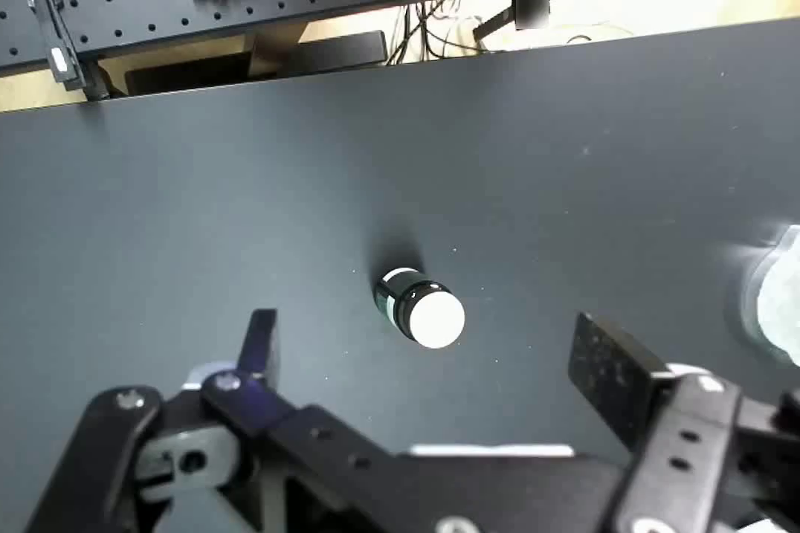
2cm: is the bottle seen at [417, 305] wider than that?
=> yes
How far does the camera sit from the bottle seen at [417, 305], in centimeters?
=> That's 51.0cm.
